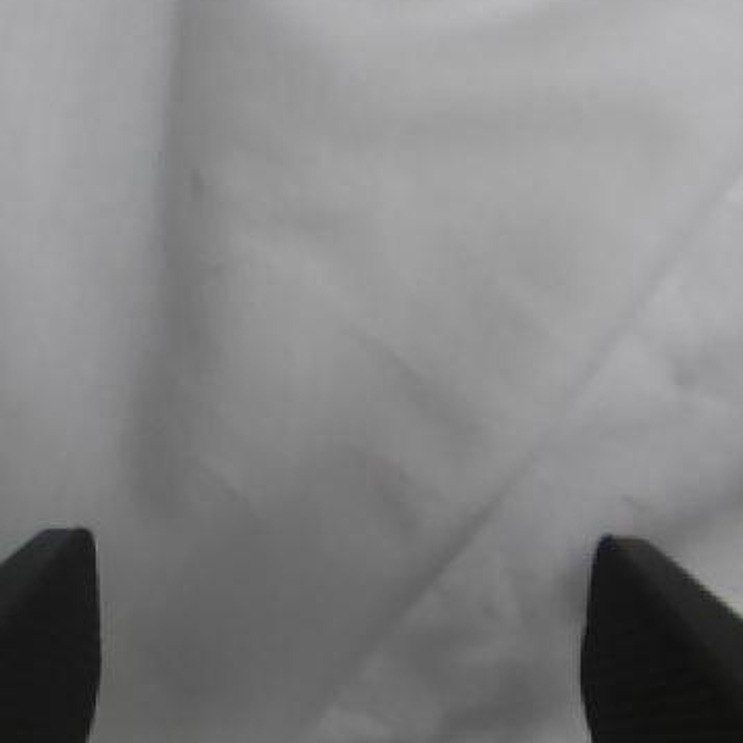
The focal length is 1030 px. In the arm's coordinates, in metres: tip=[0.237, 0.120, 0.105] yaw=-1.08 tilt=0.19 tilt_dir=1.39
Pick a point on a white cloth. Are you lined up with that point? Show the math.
White cloth: pixel (288, 240)
Where the gripper would land: (366, 519)
Offset right in the image ≈ -0.012 m
Offset up in the image ≈ 0.039 m
Image right, in the arm's axes = (cos(yaw), sin(yaw)) = (cos(-1.08), sin(-1.08)) = (0.471, -0.882)
Image up, in the arm's axes = (-sin(yaw), cos(yaw)) = (0.882, 0.471)
Move = offset right × image right + offset up × image up = -0.012 × (0.471, -0.882) + 0.039 × (0.882, 0.471) = (0.029, 0.029) m
Target = tip + move = (0.237, 0.120) + (0.029, 0.029) = (0.266, 0.149) m
Length of the move = √(0.029² + 0.029²) = 0.041 m
Lined up (within 0.02 m)? 0.041 ≥ 0.02, so no
